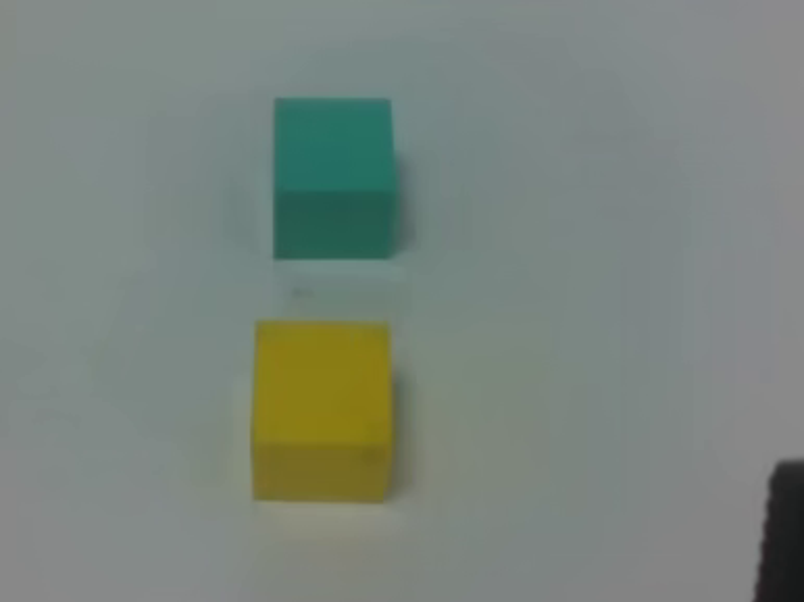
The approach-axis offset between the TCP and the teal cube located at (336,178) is 11.2 inches.
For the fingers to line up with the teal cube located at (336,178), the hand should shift 0.9 inches right.
